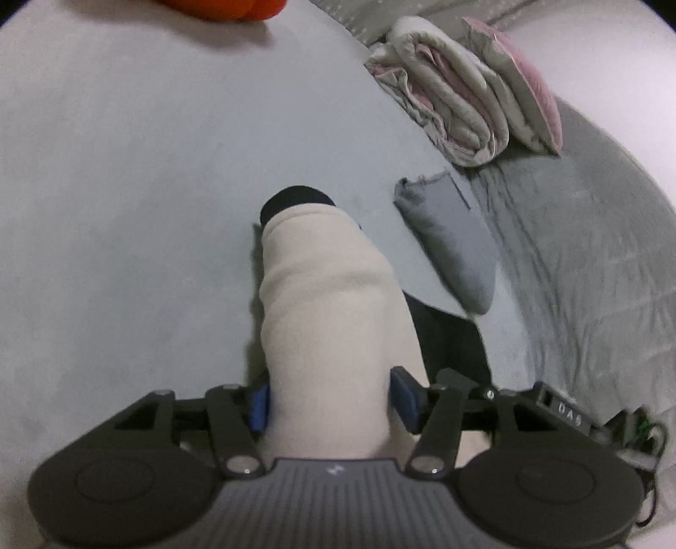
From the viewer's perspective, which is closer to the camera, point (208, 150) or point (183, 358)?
point (183, 358)

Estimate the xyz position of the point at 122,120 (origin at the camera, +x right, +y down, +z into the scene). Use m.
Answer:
(-0.131, -0.108, 0.138)

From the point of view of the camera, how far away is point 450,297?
45.3 centimetres

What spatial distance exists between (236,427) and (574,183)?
3.900 ft

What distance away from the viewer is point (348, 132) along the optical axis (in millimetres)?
432

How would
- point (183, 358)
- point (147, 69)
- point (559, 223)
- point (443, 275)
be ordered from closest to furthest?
1. point (183, 358)
2. point (147, 69)
3. point (443, 275)
4. point (559, 223)

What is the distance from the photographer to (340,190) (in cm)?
32.3

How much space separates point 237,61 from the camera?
0.27m

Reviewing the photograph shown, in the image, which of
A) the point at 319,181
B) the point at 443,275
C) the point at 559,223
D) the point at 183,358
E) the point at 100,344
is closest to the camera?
the point at 100,344

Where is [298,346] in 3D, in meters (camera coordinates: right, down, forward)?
(-0.016, 0.021, 0.131)

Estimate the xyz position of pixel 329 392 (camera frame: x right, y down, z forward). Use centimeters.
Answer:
(-0.3, 3.7, 12.1)

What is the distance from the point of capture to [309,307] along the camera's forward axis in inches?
5.47

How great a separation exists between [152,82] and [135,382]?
0.694 feet

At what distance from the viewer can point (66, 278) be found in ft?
0.31

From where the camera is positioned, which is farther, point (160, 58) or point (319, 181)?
point (319, 181)

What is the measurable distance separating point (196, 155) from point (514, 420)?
220 millimetres

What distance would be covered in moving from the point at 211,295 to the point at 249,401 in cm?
7.2

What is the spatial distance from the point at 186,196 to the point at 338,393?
5.44 inches

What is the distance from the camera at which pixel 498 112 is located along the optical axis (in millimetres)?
761

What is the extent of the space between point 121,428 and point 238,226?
146 mm

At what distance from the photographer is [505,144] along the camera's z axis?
0.84 m

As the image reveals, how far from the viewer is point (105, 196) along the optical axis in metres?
0.12

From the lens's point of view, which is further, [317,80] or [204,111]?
[317,80]
